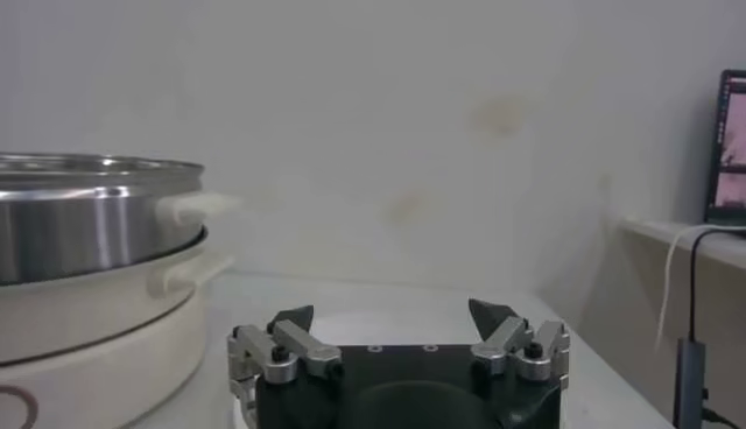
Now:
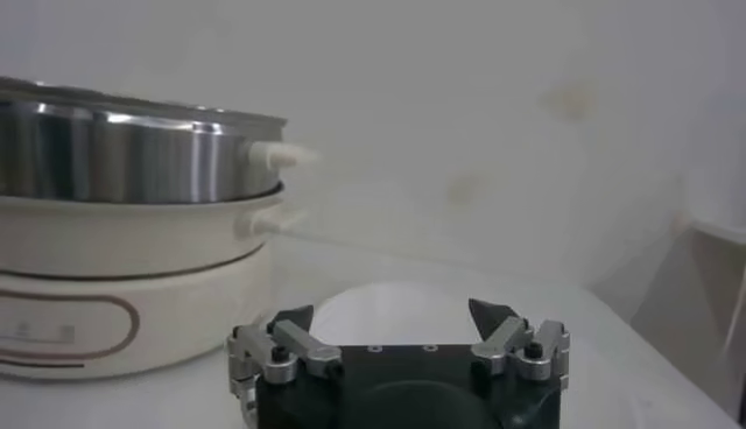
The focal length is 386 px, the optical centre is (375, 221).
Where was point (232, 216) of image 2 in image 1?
[144, 277]
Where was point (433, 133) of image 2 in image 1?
[371, 160]
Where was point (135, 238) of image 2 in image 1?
[35, 315]
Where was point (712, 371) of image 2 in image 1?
[654, 363]
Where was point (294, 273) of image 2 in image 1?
[238, 316]
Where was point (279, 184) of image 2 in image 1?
[201, 232]
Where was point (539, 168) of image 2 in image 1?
[475, 186]
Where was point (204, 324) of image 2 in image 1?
[126, 392]
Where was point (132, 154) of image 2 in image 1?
[22, 230]
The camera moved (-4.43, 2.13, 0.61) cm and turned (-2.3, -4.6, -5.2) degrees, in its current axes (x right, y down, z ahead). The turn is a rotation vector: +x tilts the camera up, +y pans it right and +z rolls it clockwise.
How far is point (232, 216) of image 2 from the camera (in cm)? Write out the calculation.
Match in image 1: (144, 277)
Lens distortion: small
Corrected for the turn = (144, 277) rotated by (2.3, 4.6, 5.2) degrees = (182, 240)
Disparity in x = 182 - 232 = -50 px
Pixels from centre = 182 - 375 = -193 px
Depth = (focal length * move right - pixels from centre * move ahead) / disparity = (386 * (-4.43) - (-193) * 0.61) / (-50) = (-1709.98 - (-117.73)) / (-50) = -1592.25 / (-50) = 31.8 cm
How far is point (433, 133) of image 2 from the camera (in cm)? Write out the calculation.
Match in image 1: (371, 160)
Lens distortion: small
Corrected for the turn = (371, 160) rotated by (2.3, 4.6, 5.2) degrees = (408, 145)
Disparity in x = 408 - 433 = -25 px
Pixels from centre = 408 - 375 = 33 px
Depth = (focal length * move right - pixels from centre * move ahead) / disparity = (386 * (-4.43) - 33 * 0.61) / (-25) = (-1709.98 - 20.13) / (-25) = -1730.11 / (-25) = 69.2 cm
